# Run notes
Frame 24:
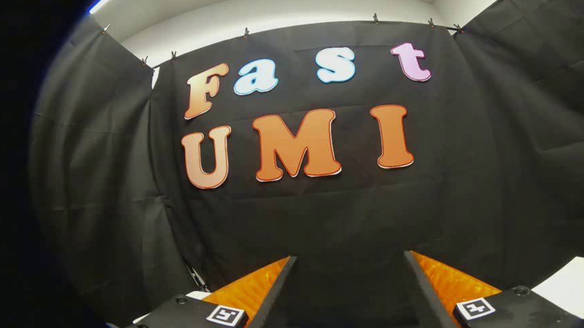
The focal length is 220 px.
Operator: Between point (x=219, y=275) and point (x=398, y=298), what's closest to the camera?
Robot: point (x=398, y=298)
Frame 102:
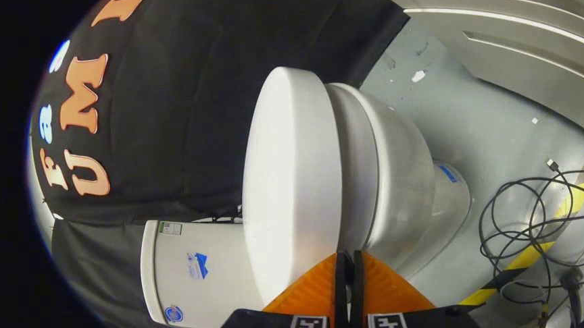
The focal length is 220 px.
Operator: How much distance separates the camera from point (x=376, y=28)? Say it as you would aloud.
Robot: seventy-three centimetres
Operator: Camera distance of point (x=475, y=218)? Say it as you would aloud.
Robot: thirty-seven centimetres
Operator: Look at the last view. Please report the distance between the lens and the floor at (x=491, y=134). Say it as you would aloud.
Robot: thirty-six centimetres
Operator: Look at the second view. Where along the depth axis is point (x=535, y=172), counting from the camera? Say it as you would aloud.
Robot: twenty-five centimetres
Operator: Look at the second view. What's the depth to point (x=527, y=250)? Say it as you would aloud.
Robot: twenty-two centimetres
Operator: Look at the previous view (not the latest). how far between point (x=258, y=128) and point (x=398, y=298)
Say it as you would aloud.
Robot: one hundred twenty centimetres
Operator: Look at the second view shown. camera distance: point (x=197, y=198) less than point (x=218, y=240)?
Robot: nope
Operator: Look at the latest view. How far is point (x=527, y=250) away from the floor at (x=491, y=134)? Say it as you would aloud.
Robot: thirty-four centimetres
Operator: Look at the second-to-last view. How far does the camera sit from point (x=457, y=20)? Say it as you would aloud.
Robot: one hundred two centimetres
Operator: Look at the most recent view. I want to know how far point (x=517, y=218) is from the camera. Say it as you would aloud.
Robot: twenty-seven centimetres
